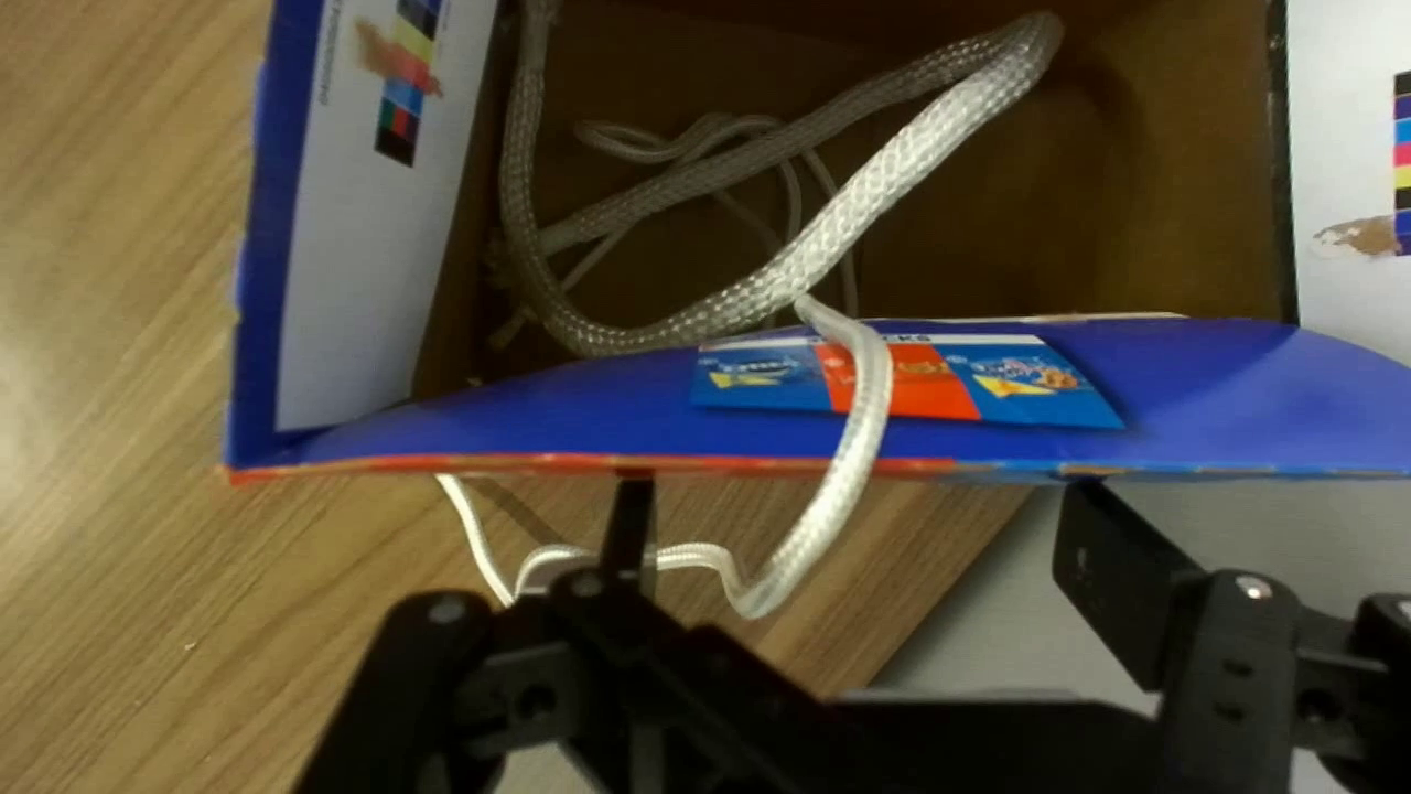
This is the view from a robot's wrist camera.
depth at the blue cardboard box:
0.15 meters
